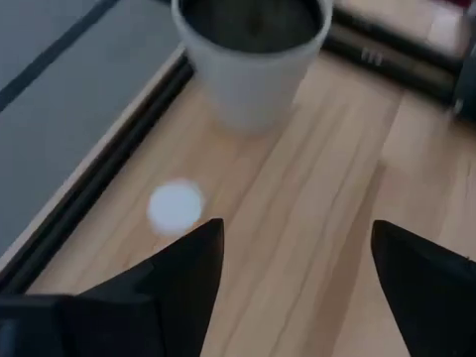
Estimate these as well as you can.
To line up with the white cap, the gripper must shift left.
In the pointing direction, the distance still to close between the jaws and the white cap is fifteen centimetres.
